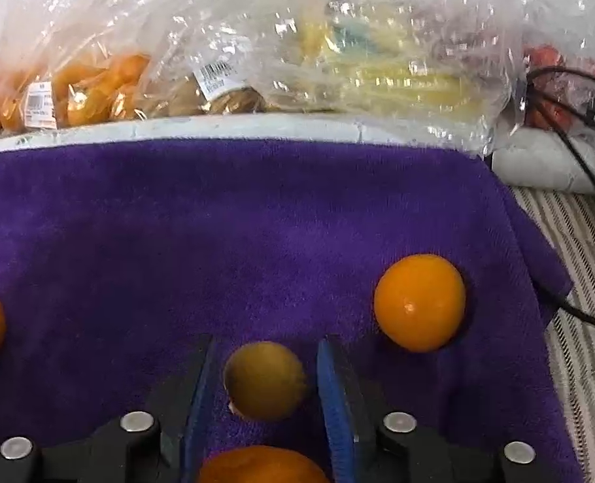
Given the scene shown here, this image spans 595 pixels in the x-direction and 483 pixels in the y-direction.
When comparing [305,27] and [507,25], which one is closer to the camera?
[507,25]

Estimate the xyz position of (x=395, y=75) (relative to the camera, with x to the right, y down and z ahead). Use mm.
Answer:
(51, -85, 190)

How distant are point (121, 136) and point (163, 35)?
10.2cm

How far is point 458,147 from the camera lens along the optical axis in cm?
17.1

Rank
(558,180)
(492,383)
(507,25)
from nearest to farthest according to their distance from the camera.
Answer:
(492,383) → (507,25) → (558,180)

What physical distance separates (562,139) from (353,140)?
11.2cm

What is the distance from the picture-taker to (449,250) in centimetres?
16.0

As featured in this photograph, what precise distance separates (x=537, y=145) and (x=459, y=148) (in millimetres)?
61

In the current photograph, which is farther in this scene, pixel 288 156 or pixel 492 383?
pixel 288 156

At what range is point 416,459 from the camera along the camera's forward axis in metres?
0.067

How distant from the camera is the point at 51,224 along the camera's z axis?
0.653ft

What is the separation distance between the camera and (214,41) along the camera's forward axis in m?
0.219

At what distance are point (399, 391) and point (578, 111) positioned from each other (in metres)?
0.186

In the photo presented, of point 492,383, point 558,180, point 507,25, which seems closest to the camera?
point 492,383

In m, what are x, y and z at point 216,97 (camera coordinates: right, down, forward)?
(-0.047, -0.085, 0.223)

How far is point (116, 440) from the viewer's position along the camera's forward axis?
6.7cm

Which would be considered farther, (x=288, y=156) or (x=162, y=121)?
(x=162, y=121)

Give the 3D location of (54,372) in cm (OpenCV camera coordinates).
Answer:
(-10.4, 5.7, 14.4)

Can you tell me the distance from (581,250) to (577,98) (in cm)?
9.0

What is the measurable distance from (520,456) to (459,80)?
168mm

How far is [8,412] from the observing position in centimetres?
13.1

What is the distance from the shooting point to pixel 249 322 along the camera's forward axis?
0.518 ft

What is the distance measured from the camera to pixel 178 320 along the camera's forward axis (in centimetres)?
16.0
